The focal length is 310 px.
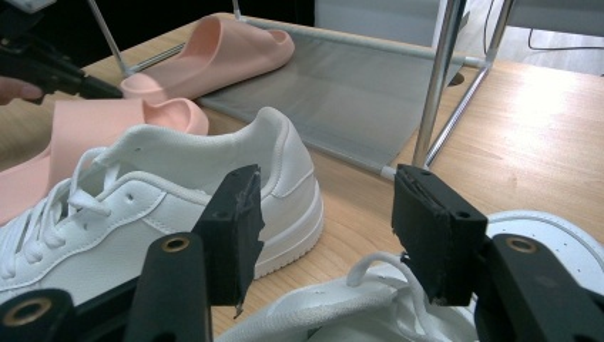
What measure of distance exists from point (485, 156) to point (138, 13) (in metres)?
1.239

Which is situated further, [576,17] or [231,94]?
[576,17]

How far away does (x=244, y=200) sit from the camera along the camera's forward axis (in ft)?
0.275

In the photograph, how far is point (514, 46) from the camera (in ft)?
5.721

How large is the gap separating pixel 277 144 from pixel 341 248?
10.1 centimetres

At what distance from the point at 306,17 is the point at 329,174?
1.727 m

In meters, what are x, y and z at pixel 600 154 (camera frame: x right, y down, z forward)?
(0.278, -0.016, 0.285)

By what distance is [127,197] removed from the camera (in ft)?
0.537

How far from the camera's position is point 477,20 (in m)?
2.085

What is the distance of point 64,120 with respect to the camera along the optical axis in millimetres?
265

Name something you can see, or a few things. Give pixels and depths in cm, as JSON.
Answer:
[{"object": "white sneaker", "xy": [399, 305], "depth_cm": 12.3}]

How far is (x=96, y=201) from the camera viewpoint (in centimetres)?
16.4

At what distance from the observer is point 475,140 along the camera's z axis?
0.313 m

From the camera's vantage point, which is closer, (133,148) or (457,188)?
(133,148)

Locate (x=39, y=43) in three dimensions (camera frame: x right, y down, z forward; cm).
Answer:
(-28.5, -14.0, 33.5)

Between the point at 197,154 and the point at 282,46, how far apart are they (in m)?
0.292

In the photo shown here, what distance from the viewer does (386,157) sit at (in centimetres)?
30.3

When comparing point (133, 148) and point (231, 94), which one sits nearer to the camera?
point (133, 148)
